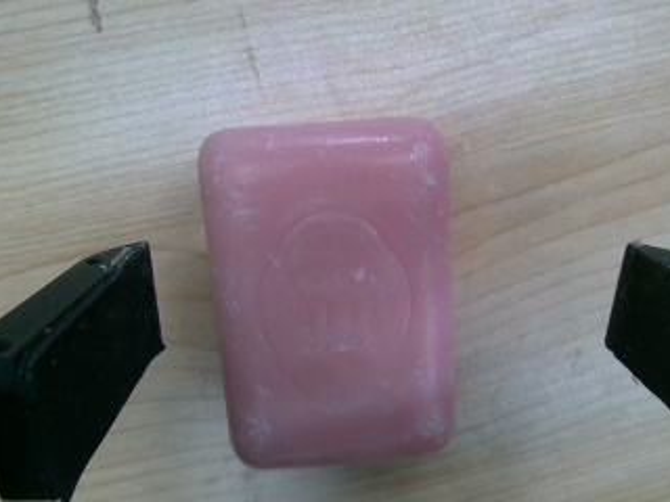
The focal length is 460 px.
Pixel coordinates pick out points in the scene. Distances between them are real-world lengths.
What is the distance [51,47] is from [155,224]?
50 millimetres

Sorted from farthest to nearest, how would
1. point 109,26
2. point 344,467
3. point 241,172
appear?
point 344,467 > point 109,26 > point 241,172

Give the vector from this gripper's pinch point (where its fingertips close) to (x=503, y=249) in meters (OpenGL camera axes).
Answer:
(0.036, 0.002, -0.013)

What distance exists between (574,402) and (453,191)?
2.89 inches

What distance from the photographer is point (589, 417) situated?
0.134m

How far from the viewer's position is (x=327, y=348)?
0.095 metres

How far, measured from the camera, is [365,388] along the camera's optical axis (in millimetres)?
97

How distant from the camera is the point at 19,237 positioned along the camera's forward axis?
11.9cm

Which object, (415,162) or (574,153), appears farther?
(574,153)

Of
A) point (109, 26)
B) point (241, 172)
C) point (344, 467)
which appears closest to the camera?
point (241, 172)

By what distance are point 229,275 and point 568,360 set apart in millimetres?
101

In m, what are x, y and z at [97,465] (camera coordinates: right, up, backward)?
(-0.069, -0.062, -0.131)

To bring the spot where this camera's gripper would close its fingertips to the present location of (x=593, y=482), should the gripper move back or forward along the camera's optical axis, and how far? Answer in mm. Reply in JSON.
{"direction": "forward", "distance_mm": 27}

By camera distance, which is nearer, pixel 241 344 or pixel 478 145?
pixel 241 344

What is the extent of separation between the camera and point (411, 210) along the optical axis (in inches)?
3.62

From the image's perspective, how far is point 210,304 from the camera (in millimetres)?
124

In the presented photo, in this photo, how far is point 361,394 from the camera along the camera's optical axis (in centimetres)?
9.7

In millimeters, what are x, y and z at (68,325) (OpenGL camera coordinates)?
(-37, -10, -63)

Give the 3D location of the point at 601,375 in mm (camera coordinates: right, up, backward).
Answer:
(78, -36, -132)

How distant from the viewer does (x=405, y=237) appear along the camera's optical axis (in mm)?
93

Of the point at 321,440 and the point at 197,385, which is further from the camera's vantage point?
the point at 197,385

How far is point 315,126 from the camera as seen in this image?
9.2 centimetres

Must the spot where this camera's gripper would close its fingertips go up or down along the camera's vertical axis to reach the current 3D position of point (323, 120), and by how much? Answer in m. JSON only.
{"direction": "up", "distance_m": 0.036}

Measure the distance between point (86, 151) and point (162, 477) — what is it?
9.4 cm

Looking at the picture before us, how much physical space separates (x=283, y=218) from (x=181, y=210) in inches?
1.64

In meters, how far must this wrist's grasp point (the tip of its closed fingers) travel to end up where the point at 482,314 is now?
0.039

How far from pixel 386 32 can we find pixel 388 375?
0.273 ft
